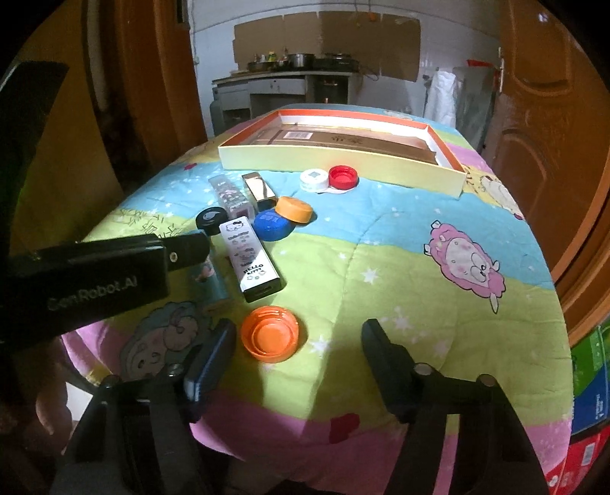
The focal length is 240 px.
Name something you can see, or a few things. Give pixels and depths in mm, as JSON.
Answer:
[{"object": "orange lid", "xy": [271, 333], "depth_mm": 125}, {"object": "white lid", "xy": [313, 180], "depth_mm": 226}, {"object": "shallow cardboard tray", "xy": [343, 156], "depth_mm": 231}]

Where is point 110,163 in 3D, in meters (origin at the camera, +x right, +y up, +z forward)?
(-0.275, 0.141, 0.236)

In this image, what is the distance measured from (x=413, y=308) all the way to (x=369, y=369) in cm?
5.0

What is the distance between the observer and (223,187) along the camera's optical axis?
0.215 meters

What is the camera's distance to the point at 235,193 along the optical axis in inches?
8.02

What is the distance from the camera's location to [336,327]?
0.423ft

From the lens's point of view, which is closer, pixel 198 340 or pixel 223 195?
pixel 198 340

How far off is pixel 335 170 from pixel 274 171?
73 mm

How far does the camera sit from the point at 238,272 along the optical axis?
148 mm

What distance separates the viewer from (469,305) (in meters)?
0.130

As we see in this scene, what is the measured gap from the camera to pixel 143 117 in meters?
0.257

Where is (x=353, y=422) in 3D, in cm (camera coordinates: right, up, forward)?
(2.6, -7.8, 9.2)

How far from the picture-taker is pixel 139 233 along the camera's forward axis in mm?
200

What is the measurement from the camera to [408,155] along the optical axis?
0.290 meters

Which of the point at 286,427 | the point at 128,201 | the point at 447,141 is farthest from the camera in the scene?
the point at 447,141

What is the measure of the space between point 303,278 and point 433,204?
0.534 feet

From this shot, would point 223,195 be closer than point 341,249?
No

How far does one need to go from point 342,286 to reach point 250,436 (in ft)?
0.341
